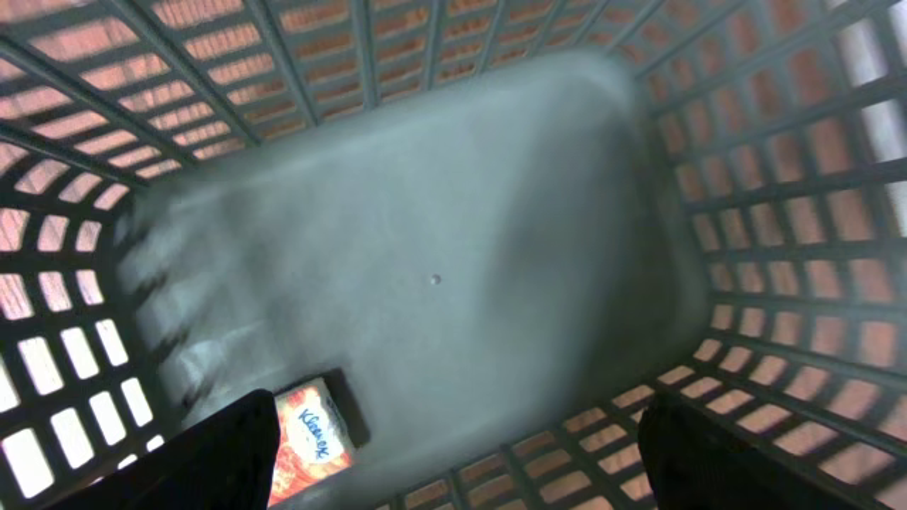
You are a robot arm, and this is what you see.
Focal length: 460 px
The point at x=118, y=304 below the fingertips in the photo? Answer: no
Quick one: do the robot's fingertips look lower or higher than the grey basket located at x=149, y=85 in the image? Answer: lower
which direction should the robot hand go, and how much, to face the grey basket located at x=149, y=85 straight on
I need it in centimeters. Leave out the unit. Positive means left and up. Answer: (+12, +5)
